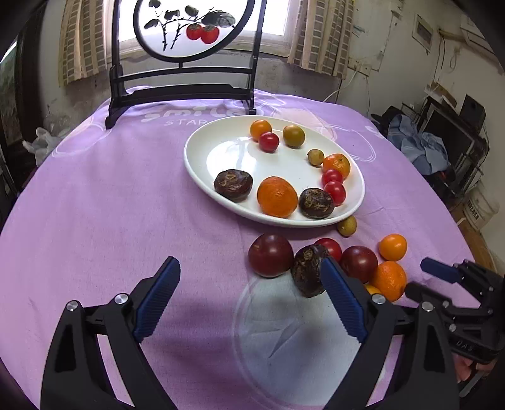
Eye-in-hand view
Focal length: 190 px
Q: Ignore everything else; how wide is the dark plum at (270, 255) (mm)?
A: About 39 mm across.
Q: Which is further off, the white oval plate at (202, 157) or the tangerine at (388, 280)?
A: That's the white oval plate.
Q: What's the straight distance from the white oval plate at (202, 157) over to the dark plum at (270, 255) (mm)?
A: Around 171 mm, point to point.
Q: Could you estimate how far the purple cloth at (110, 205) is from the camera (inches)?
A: About 7.7 in from the camera.
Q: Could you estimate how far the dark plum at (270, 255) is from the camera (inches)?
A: The depth is 6.0 in.
